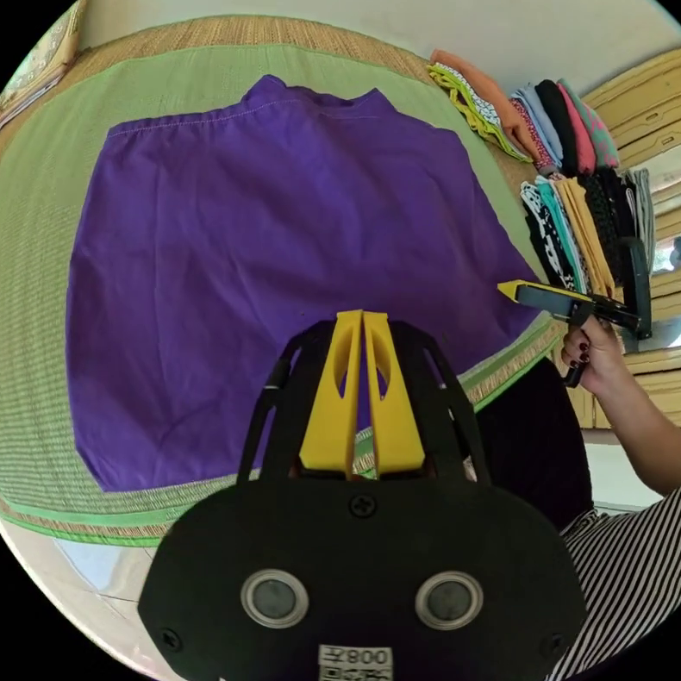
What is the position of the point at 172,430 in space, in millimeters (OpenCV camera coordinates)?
(-153, 83, 184)

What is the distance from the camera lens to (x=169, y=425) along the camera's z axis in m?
0.185

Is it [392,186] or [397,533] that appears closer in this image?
[397,533]

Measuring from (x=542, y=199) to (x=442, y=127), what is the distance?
1.154ft

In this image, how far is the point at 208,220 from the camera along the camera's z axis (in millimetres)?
215

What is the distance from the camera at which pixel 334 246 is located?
0.248 m

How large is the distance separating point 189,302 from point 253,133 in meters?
0.228

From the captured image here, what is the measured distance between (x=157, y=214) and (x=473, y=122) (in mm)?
789

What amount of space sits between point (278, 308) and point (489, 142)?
81.6 cm

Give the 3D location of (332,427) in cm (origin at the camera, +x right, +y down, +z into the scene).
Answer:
(-0.3, 2.7, 7.4)

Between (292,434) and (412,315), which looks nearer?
(292,434)

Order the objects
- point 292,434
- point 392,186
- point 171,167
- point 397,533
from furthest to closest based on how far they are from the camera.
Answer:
1. point 392,186
2. point 171,167
3. point 292,434
4. point 397,533

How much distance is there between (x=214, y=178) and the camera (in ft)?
0.714

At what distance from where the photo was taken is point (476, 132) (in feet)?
1.550

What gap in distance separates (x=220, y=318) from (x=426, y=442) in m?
0.208

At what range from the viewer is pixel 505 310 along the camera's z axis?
33.6 cm

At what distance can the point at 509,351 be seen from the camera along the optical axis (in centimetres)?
36.2

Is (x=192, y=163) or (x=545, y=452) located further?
(x=545, y=452)

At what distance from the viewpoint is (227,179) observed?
8.75 inches

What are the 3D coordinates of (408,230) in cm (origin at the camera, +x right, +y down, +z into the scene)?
(8.4, -13.8, 27.8)

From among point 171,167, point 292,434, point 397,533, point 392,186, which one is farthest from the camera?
point 392,186

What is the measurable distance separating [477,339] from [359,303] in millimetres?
179

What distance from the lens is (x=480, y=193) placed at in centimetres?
37.1
